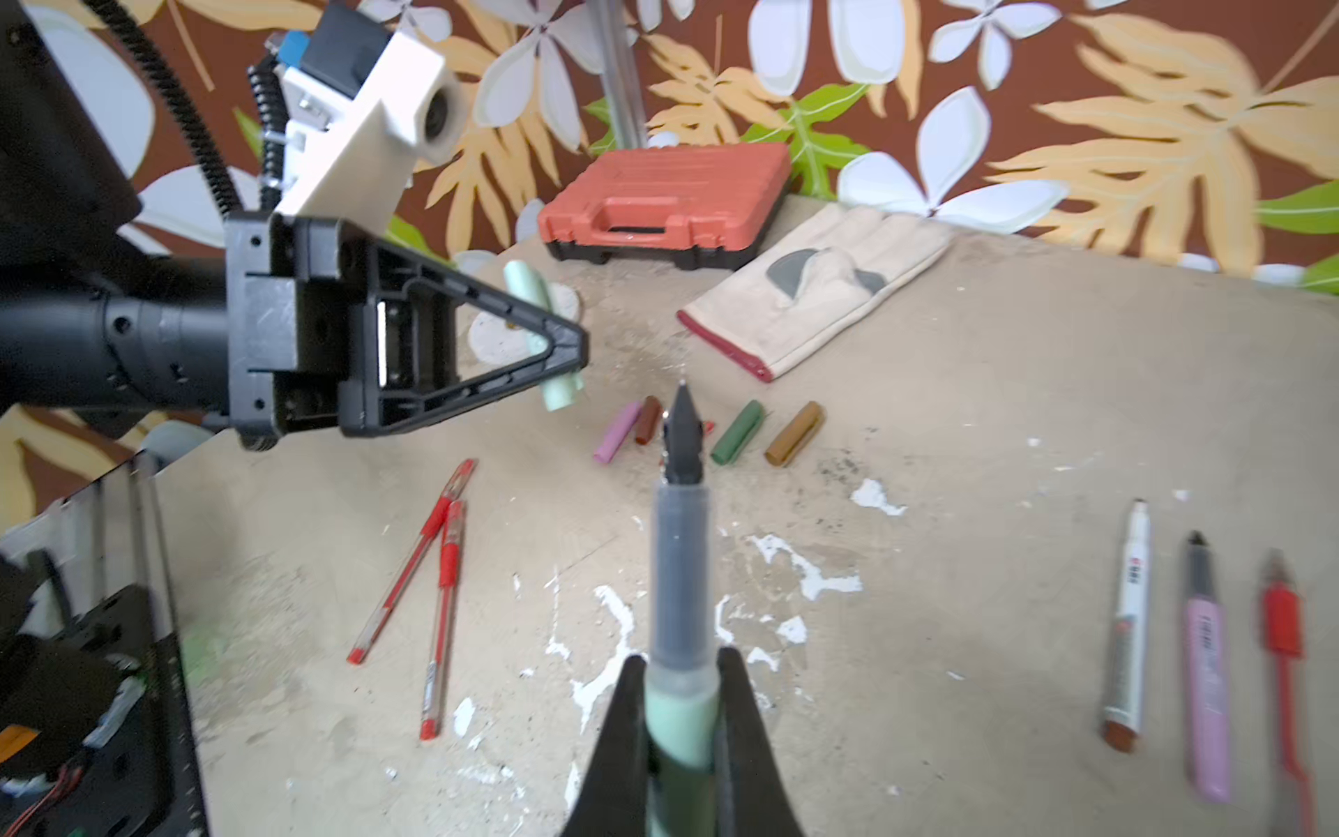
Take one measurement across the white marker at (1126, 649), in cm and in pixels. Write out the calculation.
Physical span: about 12.7 cm
Edges: (1119, 750), (1137, 499)
Apparent span = sqrt((1137 - 1119)^2 + (750 - 499)^2) = 252 px
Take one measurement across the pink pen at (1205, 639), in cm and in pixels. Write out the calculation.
Physical span: about 12.0 cm
Edges: (1201, 534), (1212, 801)
Apparent span = sqrt((1212 - 1201)^2 + (801 - 534)^2) = 267 px
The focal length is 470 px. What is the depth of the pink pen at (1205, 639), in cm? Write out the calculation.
Depth = focal length * physical span / apparent span = 470 * 12.0 / 267 = 21.1 cm
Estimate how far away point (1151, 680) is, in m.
0.215
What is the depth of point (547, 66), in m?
0.636
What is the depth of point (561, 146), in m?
0.697
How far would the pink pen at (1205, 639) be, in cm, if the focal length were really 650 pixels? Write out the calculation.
Depth = focal length * physical span / apparent span = 650 * 12.0 / 267 = 29.2 cm
